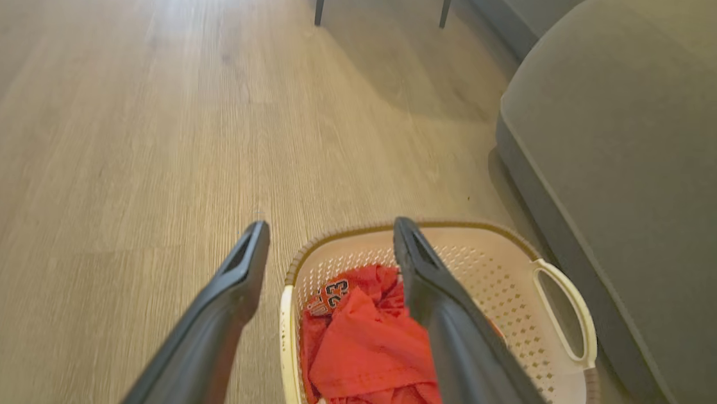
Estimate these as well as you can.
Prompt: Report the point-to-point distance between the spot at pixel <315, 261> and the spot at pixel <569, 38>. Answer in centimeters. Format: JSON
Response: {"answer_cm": 47.1}

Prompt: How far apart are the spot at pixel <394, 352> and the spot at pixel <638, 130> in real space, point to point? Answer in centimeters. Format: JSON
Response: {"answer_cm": 38.2}

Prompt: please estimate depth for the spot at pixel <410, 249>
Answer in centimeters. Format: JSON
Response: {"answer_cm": 9.0}

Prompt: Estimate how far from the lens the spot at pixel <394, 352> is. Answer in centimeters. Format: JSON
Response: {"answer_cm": 35.0}

